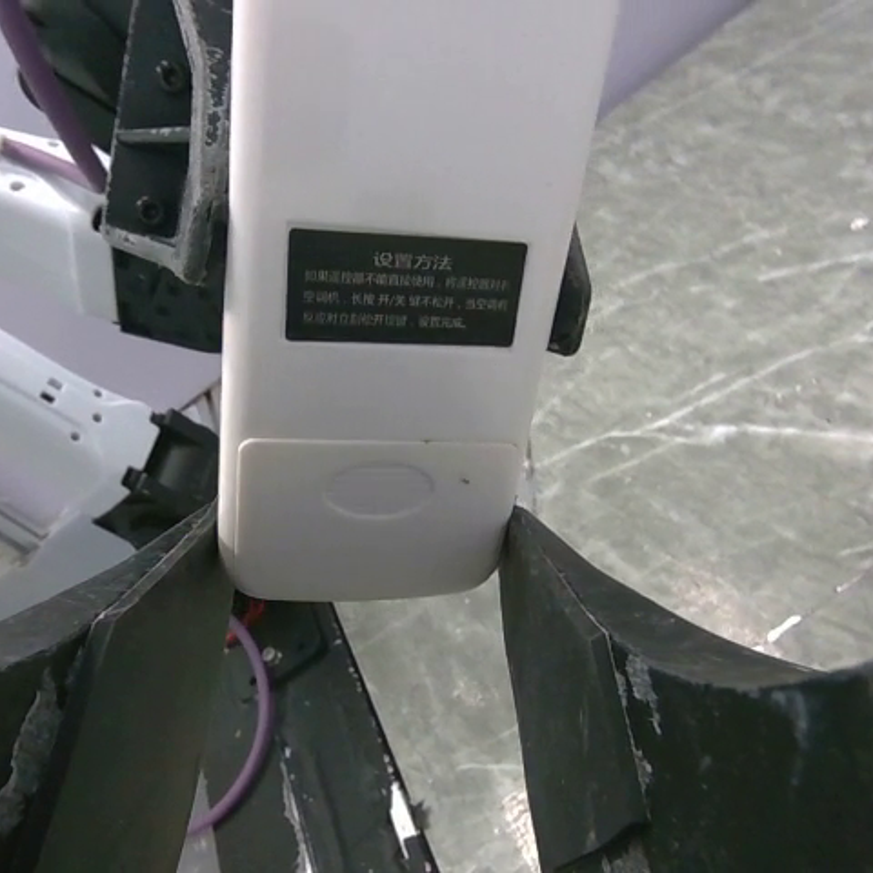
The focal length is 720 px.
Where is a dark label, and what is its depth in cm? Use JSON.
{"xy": [361, 286], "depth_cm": 11.0}
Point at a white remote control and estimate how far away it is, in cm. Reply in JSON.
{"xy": [411, 135], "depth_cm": 10.1}
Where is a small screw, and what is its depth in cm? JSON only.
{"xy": [170, 73], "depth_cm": 16.0}
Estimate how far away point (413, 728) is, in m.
0.405
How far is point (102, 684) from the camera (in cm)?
8.0
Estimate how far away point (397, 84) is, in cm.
9.8
